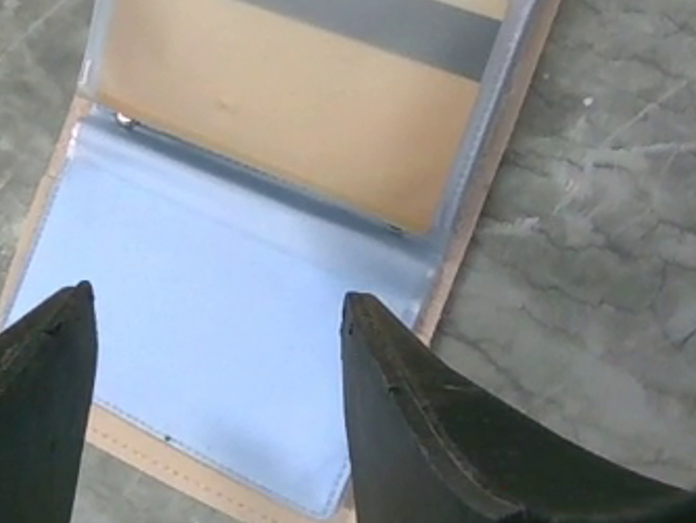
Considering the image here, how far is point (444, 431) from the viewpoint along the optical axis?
3.52 inches

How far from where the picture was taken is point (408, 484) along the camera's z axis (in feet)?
0.286

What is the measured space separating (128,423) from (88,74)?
3.32 inches

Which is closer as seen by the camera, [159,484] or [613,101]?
[613,101]

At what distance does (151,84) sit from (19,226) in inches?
2.32

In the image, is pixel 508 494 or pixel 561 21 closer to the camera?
pixel 508 494

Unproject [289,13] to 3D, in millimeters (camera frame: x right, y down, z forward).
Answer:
(-13, -52, 188)

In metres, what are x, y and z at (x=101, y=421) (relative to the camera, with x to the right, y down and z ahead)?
(-0.062, 0.040, 0.224)

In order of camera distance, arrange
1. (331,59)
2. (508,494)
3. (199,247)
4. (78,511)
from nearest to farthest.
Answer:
(508,494)
(331,59)
(199,247)
(78,511)

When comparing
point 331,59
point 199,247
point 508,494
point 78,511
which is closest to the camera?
point 508,494

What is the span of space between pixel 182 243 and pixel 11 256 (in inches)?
2.12

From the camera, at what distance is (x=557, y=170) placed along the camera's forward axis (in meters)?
0.201

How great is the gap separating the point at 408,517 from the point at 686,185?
13.2 cm

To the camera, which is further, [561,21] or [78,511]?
[78,511]

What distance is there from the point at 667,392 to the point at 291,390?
7.9 centimetres

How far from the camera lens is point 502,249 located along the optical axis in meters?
0.205

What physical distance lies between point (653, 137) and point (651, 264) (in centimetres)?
2.7

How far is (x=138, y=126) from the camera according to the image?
0.707 ft

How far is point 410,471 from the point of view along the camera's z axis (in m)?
0.085

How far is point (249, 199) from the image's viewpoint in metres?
0.209

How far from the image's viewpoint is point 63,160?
0.220m

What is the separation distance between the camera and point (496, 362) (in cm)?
20.7

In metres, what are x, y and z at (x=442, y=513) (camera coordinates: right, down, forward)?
(0.007, 0.020, 0.073)
